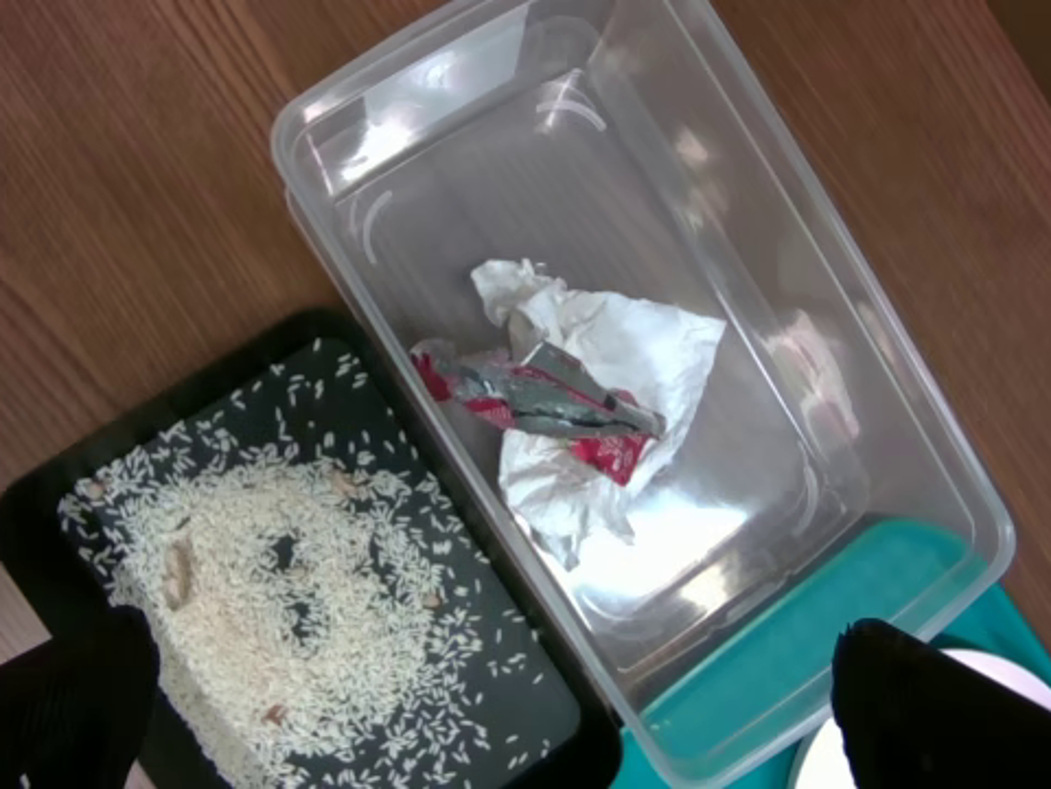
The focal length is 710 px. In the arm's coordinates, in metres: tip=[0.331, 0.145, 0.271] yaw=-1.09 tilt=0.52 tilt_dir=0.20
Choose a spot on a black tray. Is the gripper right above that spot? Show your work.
Black tray: pixel (38, 551)
Where the gripper would land: (411, 484)
Error right in the image: about -0.178 m
Error up in the image: about -0.032 m
Image right, in the arm's axes = (cos(yaw), sin(yaw)) = (cos(-1.09), sin(-1.09)) = (0.462, -0.887)
Image up, in the arm's axes = (-sin(yaw), cos(yaw)) = (0.887, 0.462)
Move = error right * image right + error up * image up = -0.178 * (0.462, -0.887) + (-0.032) * (0.887, 0.462) = (-0.111, 0.143) m
Goal = tip + move = (0.331, 0.145) + (-0.111, 0.143) = (0.220, 0.288) m
Length of the move = sqrt((-0.111)^2 + 0.143^2) = 0.181 m
Lined up (within 0.02 m)? 0.181 >= 0.02, so no
